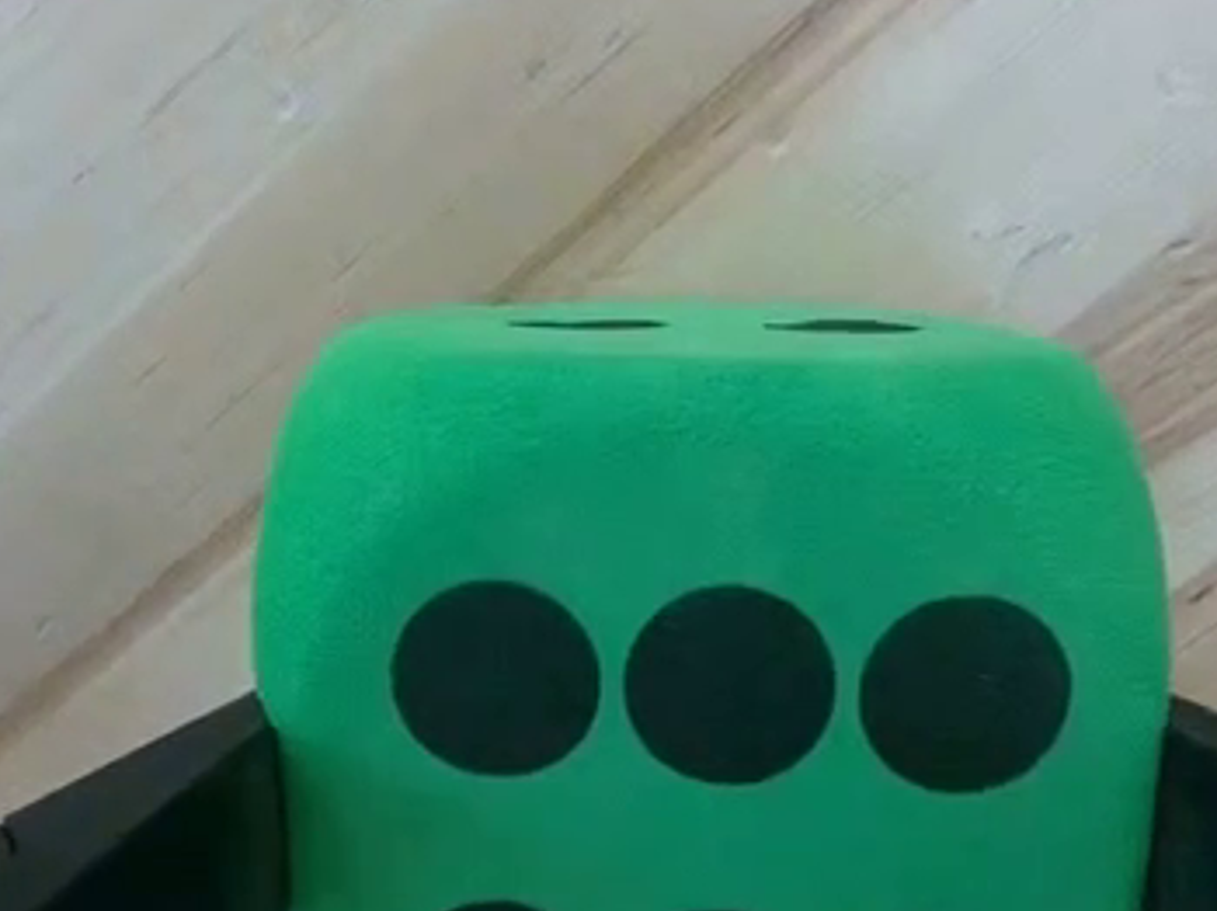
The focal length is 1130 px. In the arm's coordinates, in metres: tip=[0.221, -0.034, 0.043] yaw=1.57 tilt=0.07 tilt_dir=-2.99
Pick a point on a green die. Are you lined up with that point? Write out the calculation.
Green die: at (718, 641)
Where the gripper would land: (712, 724)
Error right in the picture ≈ -0.001 m
Error up in the picture ≈ 0.015 m
Picture right, in the arm's axes = (cos(yaw), sin(yaw)) = (cos(1.57), sin(1.57)) = (0.001, 1.000)
Picture up, in the arm's axes = (-sin(yaw), cos(yaw)) = (-1.000, 0.001)
Move = error right · picture right + error up · picture up = -0.001 · (0.001, 1.000) + 0.015 · (-1.000, 0.001) = (-0.015, -0.001) m
Goal = tip + move = (0.221, -0.034) + (-0.015, -0.001) = (0.206, -0.035) m
Distance to move = √((-0.015)² + (-0.001)²) = 0.015 m
Lined up (within 0.02 m)? 0.015 < 0.02, so yes
